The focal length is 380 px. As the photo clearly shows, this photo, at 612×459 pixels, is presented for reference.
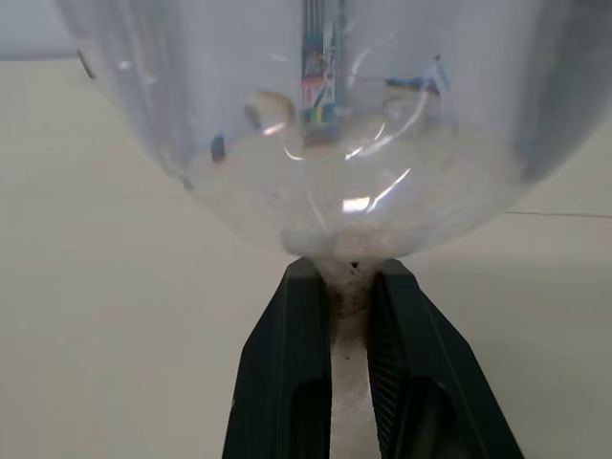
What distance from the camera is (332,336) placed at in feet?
0.275

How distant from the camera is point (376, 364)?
7.7 centimetres

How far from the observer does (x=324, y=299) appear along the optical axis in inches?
2.95

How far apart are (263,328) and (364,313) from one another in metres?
0.024

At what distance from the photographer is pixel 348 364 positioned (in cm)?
8.9

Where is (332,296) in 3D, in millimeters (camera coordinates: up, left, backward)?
(-14, -7, -80)

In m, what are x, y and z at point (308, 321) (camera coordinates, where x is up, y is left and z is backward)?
(-0.016, -0.001, -0.067)

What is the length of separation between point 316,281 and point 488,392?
35mm

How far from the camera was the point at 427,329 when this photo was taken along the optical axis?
0.221 feet

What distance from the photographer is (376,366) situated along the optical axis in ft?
0.252

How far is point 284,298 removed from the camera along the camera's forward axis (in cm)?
7.2

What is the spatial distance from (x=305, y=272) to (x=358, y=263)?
11 mm

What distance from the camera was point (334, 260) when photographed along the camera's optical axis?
79 millimetres

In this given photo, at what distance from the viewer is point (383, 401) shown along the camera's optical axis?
7.2 cm

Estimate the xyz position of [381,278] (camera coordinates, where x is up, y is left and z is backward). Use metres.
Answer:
(-0.010, -0.017, -0.078)
